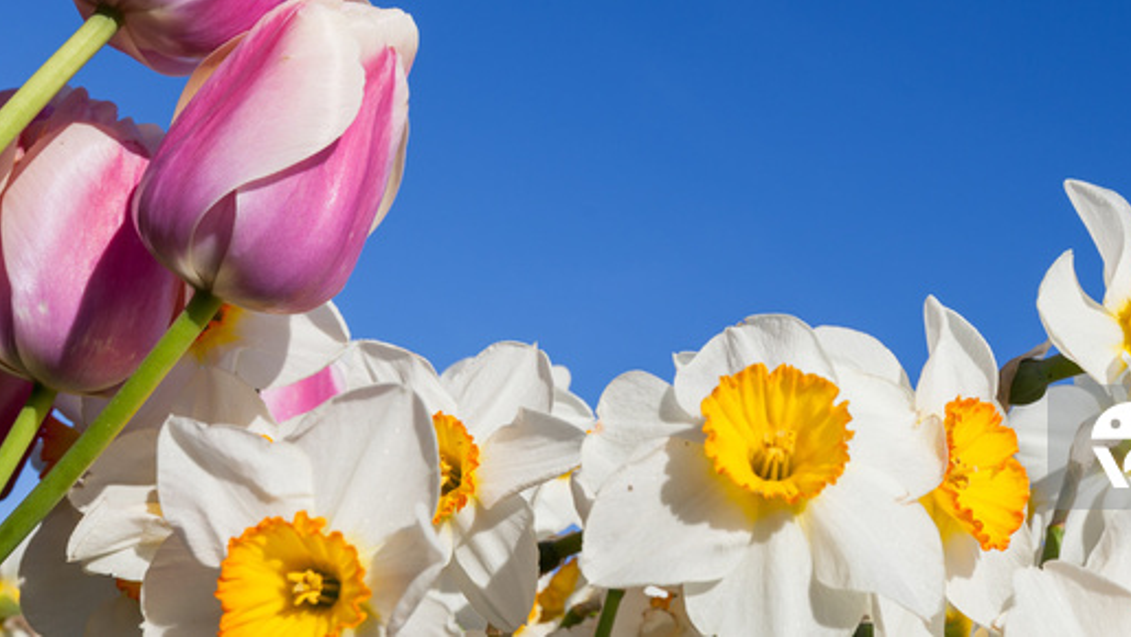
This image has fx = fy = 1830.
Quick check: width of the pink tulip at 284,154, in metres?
I'd put it at 0.044 metres.
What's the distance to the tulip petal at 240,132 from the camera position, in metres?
Its depth is about 0.347 metres.
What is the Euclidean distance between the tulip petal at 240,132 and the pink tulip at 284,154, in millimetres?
I'd say 10 millimetres.
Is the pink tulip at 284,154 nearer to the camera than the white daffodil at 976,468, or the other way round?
The nearer one is the pink tulip.
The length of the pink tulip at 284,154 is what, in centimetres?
It's 6.2 centimetres long.
